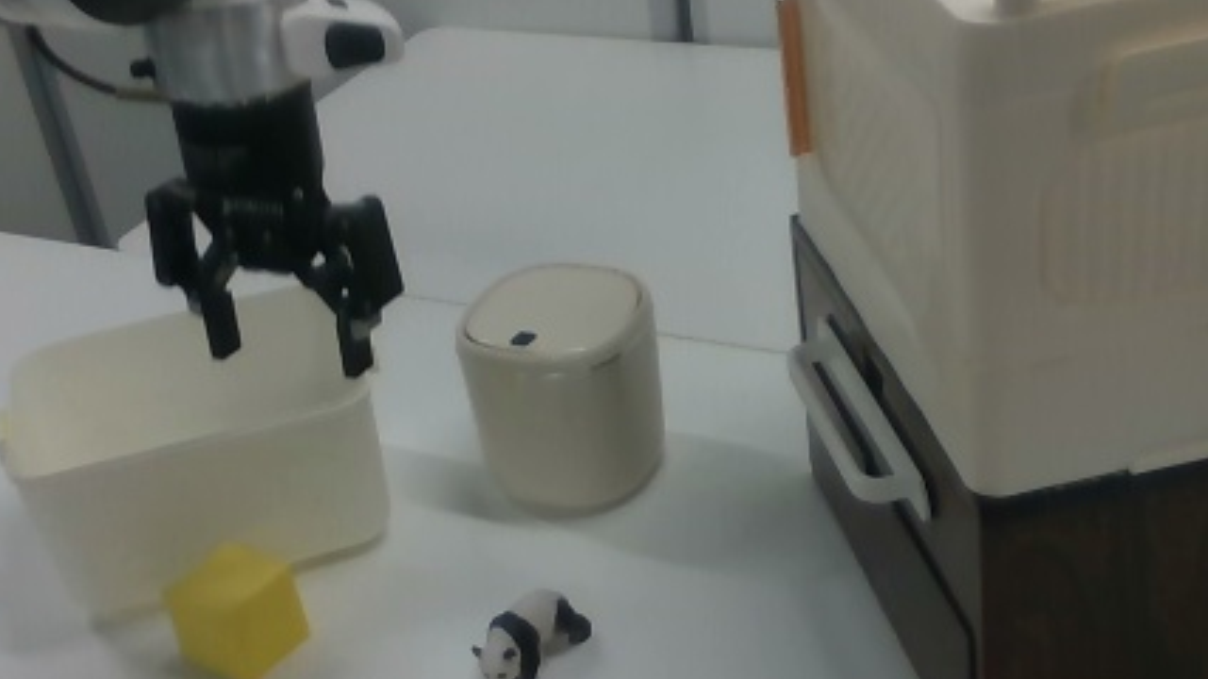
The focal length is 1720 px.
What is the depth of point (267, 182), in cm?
91.3
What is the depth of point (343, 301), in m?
0.948
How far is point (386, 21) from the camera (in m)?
0.907
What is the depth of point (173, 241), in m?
0.981
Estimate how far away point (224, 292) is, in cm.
100.5
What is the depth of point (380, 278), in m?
0.955
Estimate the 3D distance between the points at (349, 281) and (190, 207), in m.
0.100
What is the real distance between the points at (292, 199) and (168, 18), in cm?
11.6
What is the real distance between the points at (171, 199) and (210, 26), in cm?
13.7
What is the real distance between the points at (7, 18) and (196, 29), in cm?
9.2
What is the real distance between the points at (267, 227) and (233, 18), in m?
0.120
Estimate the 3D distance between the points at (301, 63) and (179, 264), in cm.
16.3
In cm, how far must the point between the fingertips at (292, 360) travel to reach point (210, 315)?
5.4
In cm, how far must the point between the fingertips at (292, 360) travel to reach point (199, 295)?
6.5
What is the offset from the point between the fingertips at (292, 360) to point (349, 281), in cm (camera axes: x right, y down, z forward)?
3.9, -4.3, -3.5
